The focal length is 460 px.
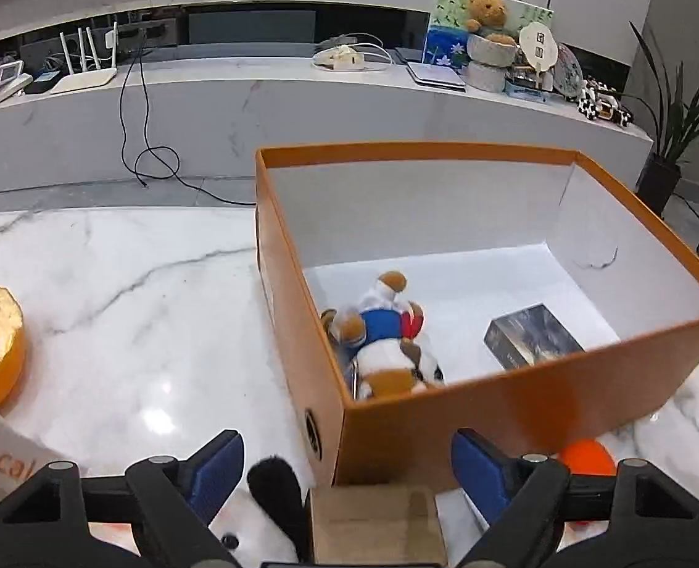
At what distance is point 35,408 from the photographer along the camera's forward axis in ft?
0.75

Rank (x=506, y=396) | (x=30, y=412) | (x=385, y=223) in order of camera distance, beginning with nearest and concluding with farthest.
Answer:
(x=506, y=396)
(x=30, y=412)
(x=385, y=223)

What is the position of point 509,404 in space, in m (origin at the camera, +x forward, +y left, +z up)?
(0.169, -0.063, -0.046)

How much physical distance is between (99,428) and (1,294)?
0.421 feet

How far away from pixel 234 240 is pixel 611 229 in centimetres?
29.4

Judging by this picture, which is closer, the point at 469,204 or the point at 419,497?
the point at 419,497

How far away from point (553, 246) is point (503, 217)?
0.06m

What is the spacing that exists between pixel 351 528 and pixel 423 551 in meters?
0.03

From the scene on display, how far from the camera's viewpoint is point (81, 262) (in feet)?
1.07

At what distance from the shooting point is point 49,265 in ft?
1.05

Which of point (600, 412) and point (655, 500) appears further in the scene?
point (600, 412)

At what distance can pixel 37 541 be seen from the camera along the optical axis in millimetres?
54

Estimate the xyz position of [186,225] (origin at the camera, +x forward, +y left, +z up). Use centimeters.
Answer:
(37.1, 13.6, 5.2)

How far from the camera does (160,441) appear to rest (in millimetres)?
227

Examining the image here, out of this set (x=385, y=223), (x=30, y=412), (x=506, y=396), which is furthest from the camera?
(x=385, y=223)

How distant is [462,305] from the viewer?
0.33 meters

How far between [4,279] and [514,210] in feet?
1.39

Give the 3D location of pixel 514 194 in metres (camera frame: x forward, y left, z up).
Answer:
(0.345, -0.130, 0.072)

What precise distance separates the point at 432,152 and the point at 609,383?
0.18m

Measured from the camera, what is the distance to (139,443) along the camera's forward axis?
224mm

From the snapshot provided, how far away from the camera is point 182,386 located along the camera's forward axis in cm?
25.6

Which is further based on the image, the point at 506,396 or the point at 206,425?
the point at 206,425

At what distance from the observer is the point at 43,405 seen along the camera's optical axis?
230 mm
